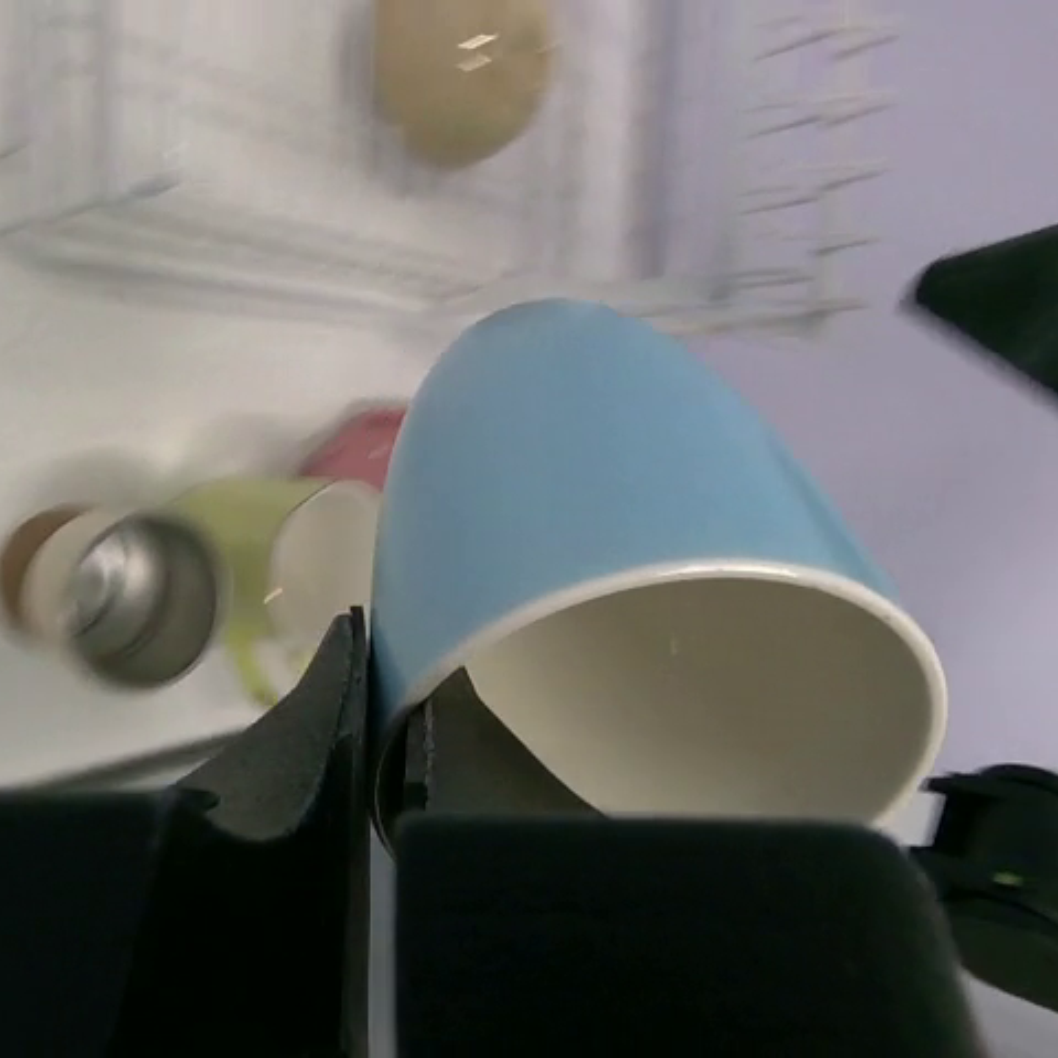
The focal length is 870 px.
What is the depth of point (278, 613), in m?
0.385
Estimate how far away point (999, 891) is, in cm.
39.1
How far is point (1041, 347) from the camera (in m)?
0.225
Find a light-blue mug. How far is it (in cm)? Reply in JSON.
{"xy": [605, 541], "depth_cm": 10.6}
